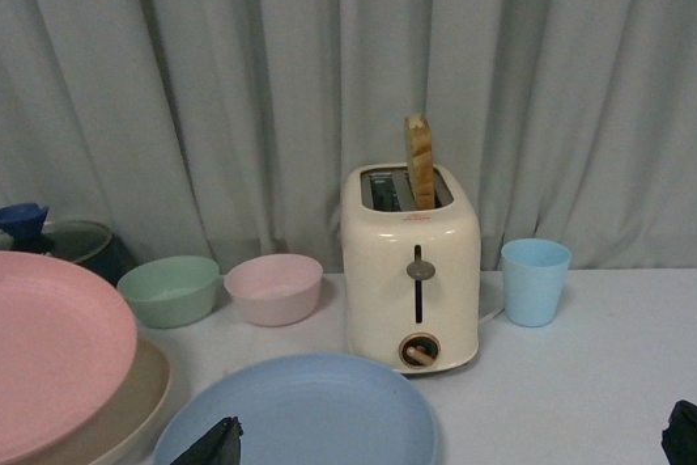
Which way should the pink plate @ <54, 330> slide to get closer to the centre of the photo, right or left?
Right.

A hand reaching in from which edge of the photo is more likely to knock the pink plate @ <54, 330>, left or right?
Left.

If the photo were rotated 180 degrees, which side of the pale blue cup would the toaster be on, right or left?
Right.

Which side of the toaster, right or left in the image, would need padding to protect it from a sideways knock against the pale blue cup?
Right.

